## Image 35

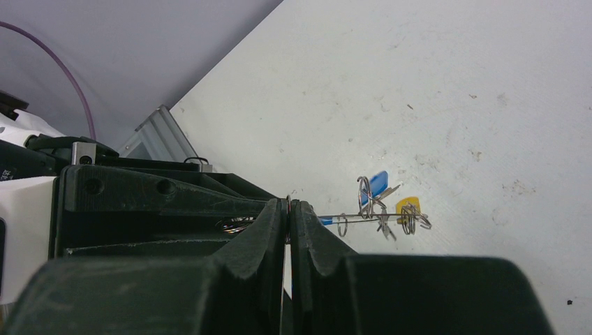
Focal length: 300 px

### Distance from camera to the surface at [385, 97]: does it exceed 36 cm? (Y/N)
Y.

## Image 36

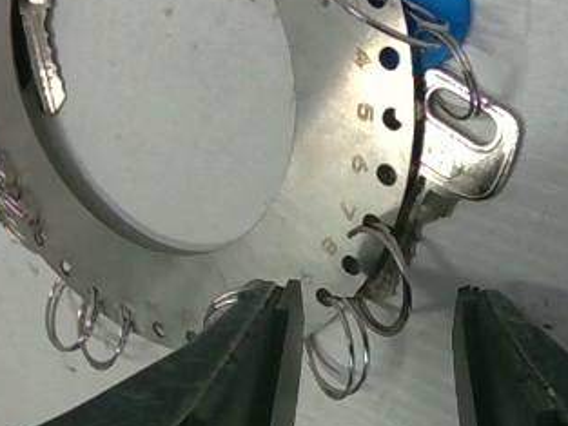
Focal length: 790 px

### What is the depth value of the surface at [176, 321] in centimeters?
The depth is 20.8 cm.

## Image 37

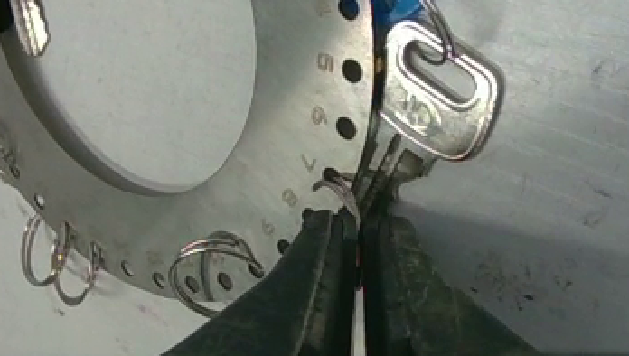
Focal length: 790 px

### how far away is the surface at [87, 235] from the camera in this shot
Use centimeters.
20.9 cm, roughly.

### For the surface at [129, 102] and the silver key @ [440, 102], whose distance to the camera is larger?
It's the surface at [129, 102].

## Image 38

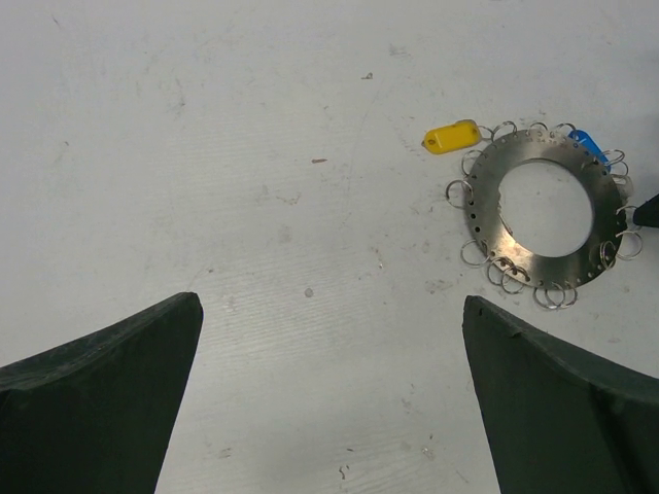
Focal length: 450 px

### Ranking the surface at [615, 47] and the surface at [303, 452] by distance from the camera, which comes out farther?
The surface at [615, 47] is the farther one.

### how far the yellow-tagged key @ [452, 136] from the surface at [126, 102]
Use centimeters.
roughly 27.5 cm

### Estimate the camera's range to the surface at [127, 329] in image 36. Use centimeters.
It's 21.9 cm away.

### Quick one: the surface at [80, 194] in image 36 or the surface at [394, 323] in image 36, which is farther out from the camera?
The surface at [80, 194] in image 36 is the more distant one.

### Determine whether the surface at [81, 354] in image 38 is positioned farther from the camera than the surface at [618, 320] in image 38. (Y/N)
N.

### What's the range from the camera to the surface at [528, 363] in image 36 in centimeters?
Depth: 9.7 cm.

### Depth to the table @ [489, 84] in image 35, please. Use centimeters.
Roughly 46.1 cm.

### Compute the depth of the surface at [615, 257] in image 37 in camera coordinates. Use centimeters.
12.6 cm or so.

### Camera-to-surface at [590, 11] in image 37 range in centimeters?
Somewhere near 11.6 cm.

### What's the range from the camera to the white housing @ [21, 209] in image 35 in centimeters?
Maybe 13.9 cm.

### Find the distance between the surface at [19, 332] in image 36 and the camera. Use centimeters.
About 25.7 cm from the camera.

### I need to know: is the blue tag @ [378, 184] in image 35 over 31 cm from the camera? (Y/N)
Y.

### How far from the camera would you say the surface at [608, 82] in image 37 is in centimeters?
Estimated at 11.7 cm.

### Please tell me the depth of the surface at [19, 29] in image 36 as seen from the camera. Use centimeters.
It's roughly 21.1 cm from the lens.

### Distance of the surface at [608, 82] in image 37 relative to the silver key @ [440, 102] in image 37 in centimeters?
About 3.0 cm apart.

